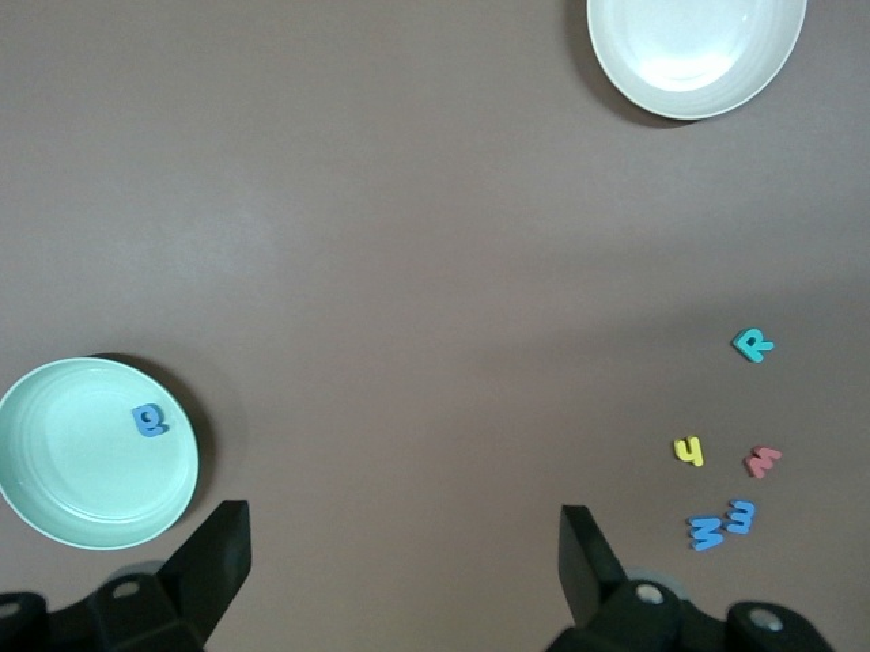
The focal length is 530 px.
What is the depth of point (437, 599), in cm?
57.8
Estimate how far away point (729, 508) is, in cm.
57.3
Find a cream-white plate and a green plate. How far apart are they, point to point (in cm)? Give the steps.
Cream-white plate: at (693, 56), depth ≈ 49.0 cm
Green plate: at (67, 474), depth ≈ 53.4 cm
Gap across the image ≈ 74.0 cm
Depth gap = 53.4 - 49.0 = 4.4 cm
Straight-line distance = √(gap across the image² + depth gap²) = √(74.0² + 4.4²) = 74.1 cm
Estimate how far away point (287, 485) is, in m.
0.550
